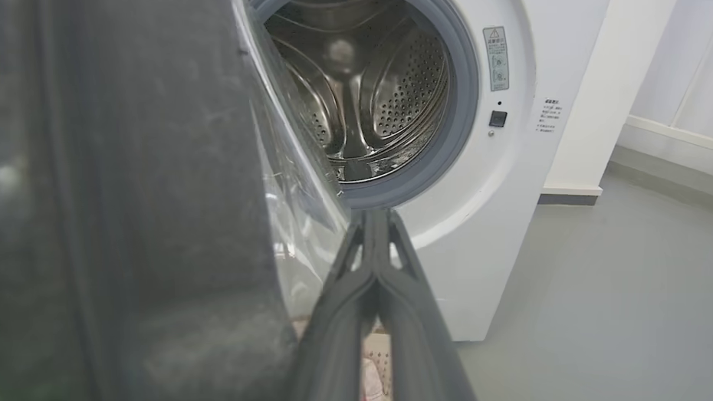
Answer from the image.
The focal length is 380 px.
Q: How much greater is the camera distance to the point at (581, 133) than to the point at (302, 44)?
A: 14.4 inches
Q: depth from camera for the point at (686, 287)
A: 37.0 inches
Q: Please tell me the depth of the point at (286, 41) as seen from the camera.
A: 30.8 inches
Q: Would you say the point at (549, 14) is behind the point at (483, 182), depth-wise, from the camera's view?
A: no
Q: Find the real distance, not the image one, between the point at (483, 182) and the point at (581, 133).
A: 32.9 inches
